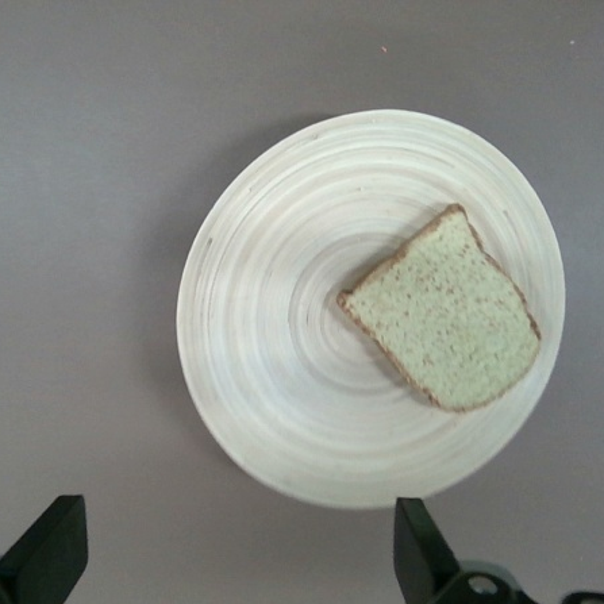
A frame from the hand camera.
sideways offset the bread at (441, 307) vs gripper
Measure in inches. Right: 5.5 inches.
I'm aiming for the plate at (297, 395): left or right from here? Right.
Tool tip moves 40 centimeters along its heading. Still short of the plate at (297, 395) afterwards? No.
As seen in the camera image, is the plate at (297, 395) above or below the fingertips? Above.
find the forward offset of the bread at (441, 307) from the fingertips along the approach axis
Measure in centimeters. ~24.8 centimeters.
